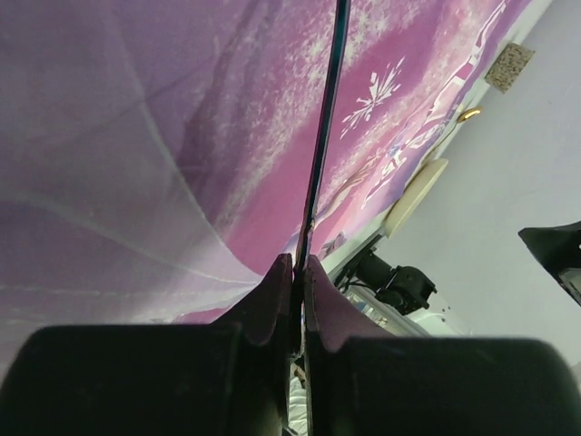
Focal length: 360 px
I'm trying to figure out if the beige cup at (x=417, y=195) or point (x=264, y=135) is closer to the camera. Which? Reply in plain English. The beige cup at (x=417, y=195) and point (x=264, y=135) differ in depth, and the closer of them is point (x=264, y=135).
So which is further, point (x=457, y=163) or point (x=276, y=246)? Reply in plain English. Ranking point (x=457, y=163) and point (x=276, y=246) by depth, the farther comes out as point (x=457, y=163).
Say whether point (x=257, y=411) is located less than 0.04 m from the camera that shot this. no
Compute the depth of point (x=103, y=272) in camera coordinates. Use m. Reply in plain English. Along the camera's viewing axis, point (x=103, y=272) is 0.10 m out.
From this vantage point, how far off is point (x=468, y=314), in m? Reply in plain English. The estimated depth of point (x=468, y=314) from the camera is 0.97 m.
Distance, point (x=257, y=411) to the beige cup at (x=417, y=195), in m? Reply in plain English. The estimated distance from the beige cup at (x=417, y=195) to point (x=257, y=411) is 0.65 m.
